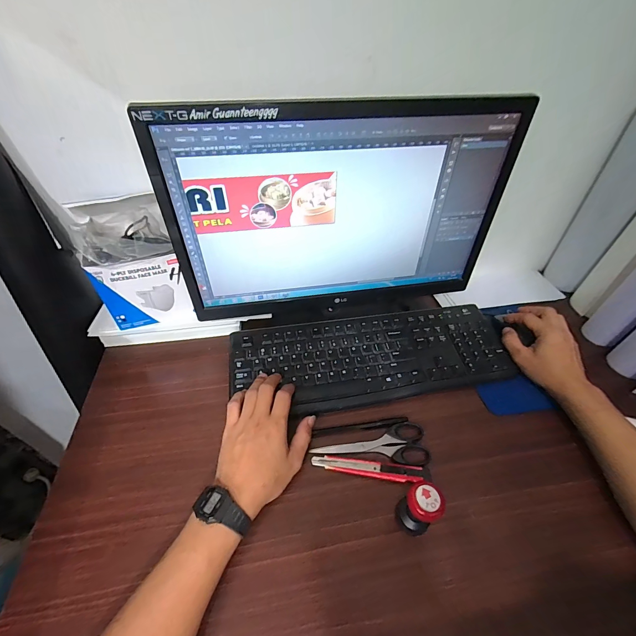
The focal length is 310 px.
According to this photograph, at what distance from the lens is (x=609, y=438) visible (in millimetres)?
389

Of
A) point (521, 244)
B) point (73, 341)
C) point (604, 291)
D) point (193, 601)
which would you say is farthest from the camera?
point (521, 244)

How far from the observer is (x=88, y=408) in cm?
44.9

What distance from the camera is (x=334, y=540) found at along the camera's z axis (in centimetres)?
34.7

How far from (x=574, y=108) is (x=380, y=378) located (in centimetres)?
59.2

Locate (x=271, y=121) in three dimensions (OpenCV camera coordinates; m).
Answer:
(-0.048, -0.201, 0.317)

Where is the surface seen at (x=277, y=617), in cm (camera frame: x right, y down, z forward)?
(-3.9, 28.7, 29.8)

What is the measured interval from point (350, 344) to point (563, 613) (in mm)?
372

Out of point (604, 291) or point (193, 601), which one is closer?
point (193, 601)

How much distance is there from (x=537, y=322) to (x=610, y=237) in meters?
0.215

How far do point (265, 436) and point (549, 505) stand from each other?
1.164 feet

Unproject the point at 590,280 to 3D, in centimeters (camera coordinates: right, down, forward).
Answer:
(51.4, -7.2, 58.7)

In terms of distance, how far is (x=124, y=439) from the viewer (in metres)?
0.425

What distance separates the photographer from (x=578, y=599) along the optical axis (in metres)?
0.317

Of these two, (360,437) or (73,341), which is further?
(73,341)

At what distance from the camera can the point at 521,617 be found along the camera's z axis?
1.021 ft

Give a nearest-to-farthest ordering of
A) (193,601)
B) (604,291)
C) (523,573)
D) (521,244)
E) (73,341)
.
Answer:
(193,601) → (523,573) → (73,341) → (604,291) → (521,244)

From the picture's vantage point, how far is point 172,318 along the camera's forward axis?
50.6 cm

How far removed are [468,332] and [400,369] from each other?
14.6cm

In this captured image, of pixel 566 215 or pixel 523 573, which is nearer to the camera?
pixel 523 573

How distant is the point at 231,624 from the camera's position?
0.964ft

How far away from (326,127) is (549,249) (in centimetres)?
58.3

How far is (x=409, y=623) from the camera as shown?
306 mm
